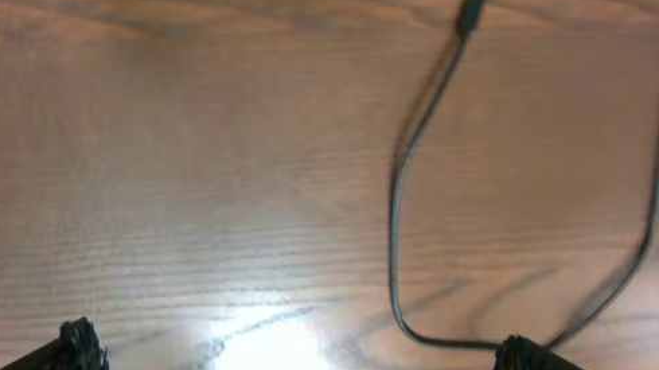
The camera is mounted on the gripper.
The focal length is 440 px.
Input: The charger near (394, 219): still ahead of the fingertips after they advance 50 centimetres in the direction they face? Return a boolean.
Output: False
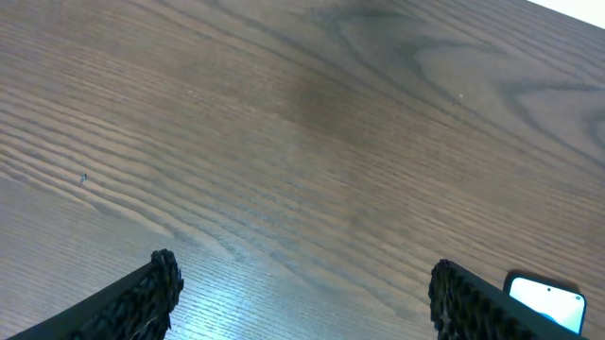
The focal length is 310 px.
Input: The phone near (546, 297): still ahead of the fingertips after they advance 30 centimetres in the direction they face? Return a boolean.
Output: False
